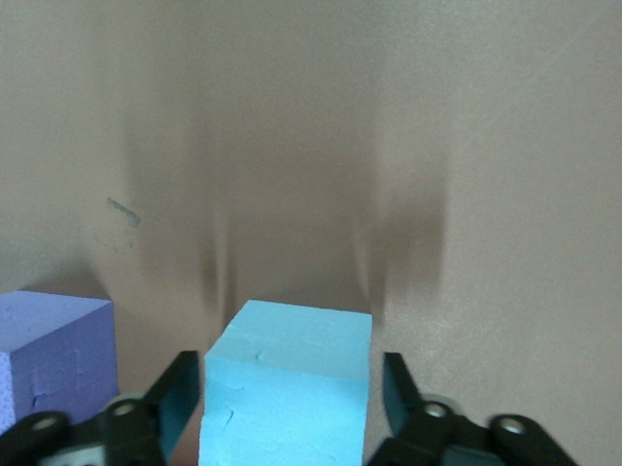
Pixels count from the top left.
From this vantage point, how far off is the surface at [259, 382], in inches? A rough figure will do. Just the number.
5
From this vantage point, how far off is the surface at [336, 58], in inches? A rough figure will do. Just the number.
6
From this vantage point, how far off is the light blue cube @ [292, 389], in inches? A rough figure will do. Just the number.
5
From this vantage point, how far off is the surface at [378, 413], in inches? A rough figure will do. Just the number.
7
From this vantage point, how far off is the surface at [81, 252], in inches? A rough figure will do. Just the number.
8
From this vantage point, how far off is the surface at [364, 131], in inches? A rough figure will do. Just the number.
6
